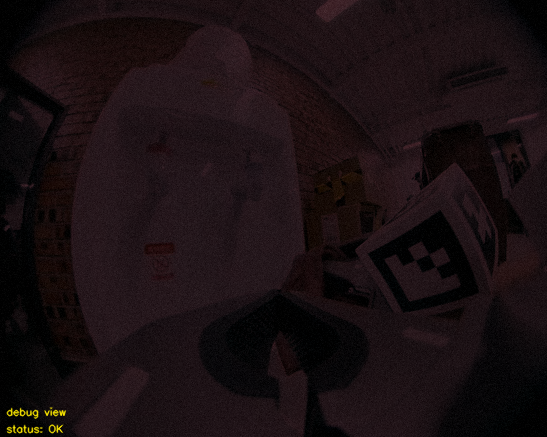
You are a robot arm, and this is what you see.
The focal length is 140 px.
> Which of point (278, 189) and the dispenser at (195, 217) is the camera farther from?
point (278, 189)
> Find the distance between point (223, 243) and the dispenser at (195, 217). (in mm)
49
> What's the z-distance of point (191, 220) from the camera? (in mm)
158
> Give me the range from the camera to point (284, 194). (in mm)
222
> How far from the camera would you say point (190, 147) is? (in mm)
166
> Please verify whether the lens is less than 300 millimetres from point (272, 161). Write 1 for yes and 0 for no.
1
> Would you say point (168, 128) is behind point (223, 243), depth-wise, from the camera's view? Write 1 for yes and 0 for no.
0
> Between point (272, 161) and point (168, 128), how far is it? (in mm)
164
